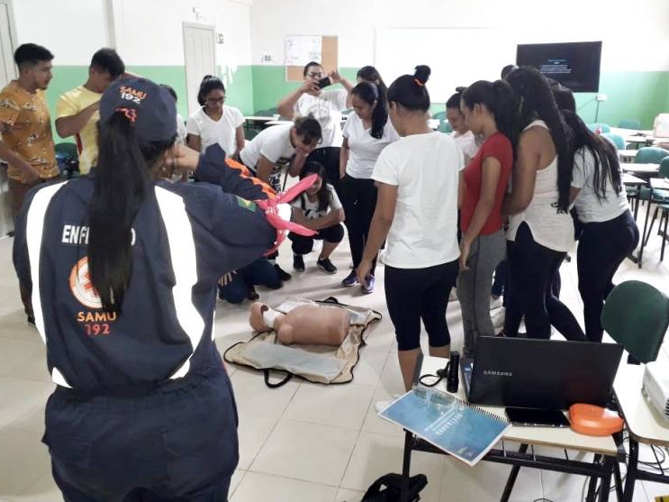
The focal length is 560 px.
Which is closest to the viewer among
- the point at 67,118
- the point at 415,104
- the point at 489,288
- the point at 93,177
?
the point at 93,177

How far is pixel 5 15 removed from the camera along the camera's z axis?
4897mm

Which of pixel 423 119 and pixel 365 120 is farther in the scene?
pixel 365 120

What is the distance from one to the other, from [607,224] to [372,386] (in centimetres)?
139

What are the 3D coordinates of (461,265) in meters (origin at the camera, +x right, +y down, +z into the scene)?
(0.59, 0.07, 2.58)

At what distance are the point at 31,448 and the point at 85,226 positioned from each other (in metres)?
1.83

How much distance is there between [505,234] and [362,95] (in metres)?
1.39

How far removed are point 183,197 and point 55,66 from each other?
544 centimetres

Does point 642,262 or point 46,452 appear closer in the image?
point 46,452

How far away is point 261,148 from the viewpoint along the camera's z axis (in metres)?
3.72

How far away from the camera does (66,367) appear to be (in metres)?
1.07

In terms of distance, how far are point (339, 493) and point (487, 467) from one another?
0.61 m

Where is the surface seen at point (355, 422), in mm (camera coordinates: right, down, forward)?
(95, 786, 2581)

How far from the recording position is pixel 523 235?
254cm

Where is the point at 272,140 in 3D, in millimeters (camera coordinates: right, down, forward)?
(-403, -719, 3652)

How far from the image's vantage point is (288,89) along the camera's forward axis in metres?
9.87

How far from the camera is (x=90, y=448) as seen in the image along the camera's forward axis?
3.53ft

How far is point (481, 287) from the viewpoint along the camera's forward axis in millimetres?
2656

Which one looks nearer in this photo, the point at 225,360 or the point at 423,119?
the point at 423,119

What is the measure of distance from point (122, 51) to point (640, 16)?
7.49 m

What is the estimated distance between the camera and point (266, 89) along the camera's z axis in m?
10.0

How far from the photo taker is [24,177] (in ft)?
11.1

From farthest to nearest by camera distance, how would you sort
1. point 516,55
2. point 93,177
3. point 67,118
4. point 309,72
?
point 516,55
point 309,72
point 67,118
point 93,177
